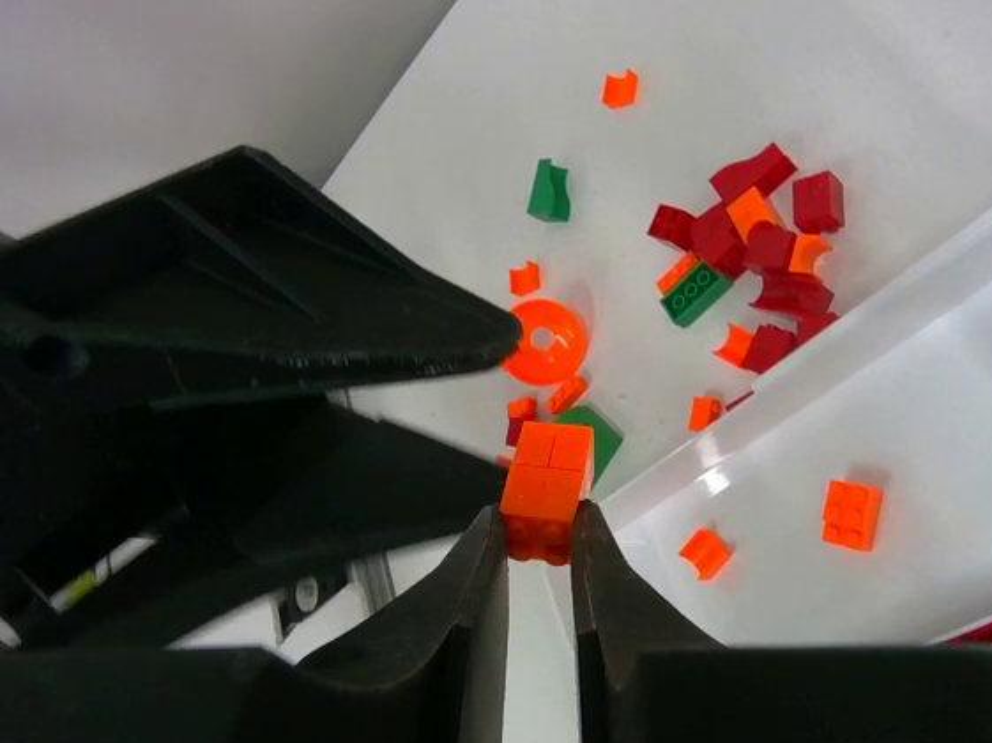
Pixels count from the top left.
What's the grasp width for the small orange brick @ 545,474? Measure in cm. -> 1.7
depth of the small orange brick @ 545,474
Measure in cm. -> 14.9
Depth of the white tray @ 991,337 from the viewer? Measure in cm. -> 24.3
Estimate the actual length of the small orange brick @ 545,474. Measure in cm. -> 3.1
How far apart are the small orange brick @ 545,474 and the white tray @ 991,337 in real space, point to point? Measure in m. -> 0.185
